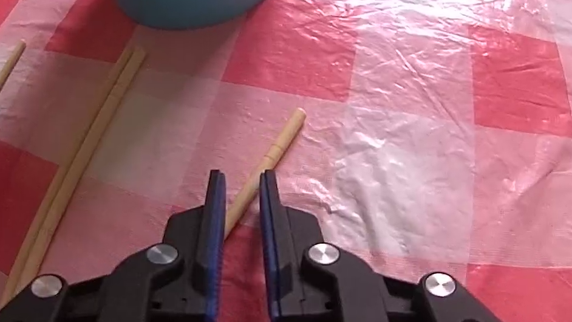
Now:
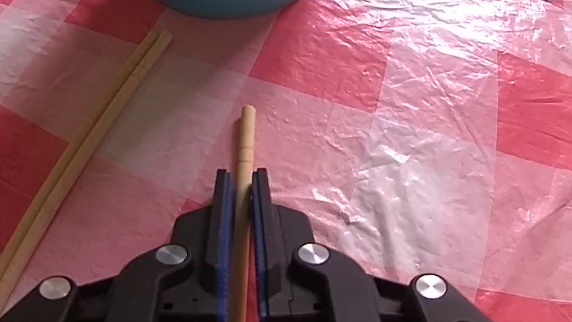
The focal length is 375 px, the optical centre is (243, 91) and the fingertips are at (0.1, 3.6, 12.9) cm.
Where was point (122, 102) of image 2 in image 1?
[105, 121]
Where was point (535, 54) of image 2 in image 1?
[508, 23]
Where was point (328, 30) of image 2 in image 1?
[295, 26]
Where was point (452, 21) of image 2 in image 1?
[418, 1]
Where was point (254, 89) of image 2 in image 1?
[227, 93]
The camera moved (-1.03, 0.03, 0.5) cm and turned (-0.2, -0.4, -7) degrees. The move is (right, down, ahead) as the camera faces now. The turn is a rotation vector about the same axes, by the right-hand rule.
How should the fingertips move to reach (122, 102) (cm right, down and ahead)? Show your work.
Same point in image 1: (105, 121)
Lens distortion: too large to triangulate
Estimated depth ≈ 15.4 cm
Right of the camera = (x - centre x) * depth / focal length = (122 - 243) * 15.4 / 375 = -5.0 cm
Down from the camera = (y - centre y) * depth / focal length = (102 - 91) * 15.4 / 375 = 0.5 cm
From the fingertips = (right, down, depth) - fingertips = (-5.0, 0.5, 15.4) - (0.1, 3.6, 12.9) = (-5.1, -3.1, 2.5) cm
If I closed now, would that point be between the fingertips? no
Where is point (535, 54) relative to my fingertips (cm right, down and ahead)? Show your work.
Same point in image 1: (508, 23)
Lens distortion: too large to triangulate
Estimated depth ≈ 15.0 cm
Right of the camera ≈ 15.2 cm
Down from the camera ≈ -1.9 cm
From the fingertips = (right, down, depth) - fingertips = (15.2, -1.9, 15.0) - (0.1, 3.6, 12.9) = (15.1, -5.5, 2.1) cm
If I closed now, would that point be between the fingertips? no
